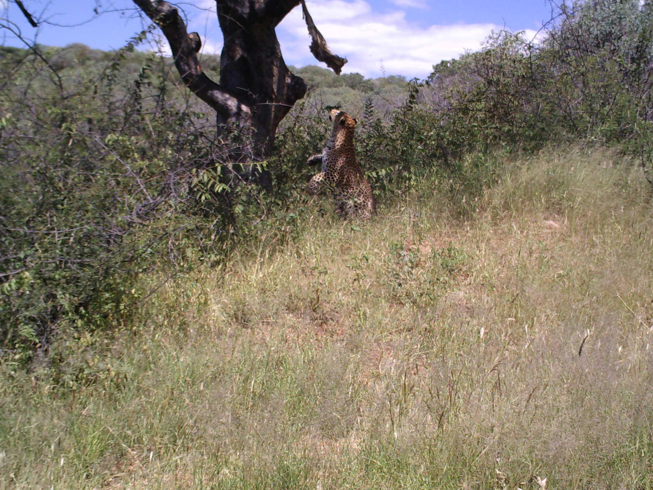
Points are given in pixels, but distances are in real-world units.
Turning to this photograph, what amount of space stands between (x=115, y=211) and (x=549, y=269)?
12.3 ft

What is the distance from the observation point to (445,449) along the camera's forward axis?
3029mm

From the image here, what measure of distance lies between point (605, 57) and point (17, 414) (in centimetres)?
972

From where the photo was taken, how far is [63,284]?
4.01m

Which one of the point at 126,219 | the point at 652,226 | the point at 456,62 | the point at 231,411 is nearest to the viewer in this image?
the point at 231,411

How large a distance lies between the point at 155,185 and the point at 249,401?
2.13 metres

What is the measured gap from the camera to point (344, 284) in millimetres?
5496

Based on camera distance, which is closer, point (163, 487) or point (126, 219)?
point (163, 487)

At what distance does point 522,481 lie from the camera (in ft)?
9.43

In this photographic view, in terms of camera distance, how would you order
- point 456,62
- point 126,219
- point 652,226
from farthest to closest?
point 456,62
point 652,226
point 126,219

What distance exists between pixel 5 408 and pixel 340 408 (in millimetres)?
1841

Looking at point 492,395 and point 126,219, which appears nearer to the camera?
point 492,395

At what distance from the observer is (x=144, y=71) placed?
542 centimetres

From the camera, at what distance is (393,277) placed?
18.0ft

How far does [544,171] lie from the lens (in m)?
7.46

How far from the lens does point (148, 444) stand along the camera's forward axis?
3.28 m

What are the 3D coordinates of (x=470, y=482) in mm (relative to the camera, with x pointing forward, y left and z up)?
(2870, -676, -1117)

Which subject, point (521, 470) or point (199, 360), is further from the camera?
point (199, 360)

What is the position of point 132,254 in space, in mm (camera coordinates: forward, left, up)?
(4408, 1379, -71)

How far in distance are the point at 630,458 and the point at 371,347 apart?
1.91 m

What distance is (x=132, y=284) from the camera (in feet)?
14.8

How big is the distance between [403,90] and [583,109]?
8.47 m

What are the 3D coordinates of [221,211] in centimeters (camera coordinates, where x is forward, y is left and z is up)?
(635, 108, 34)
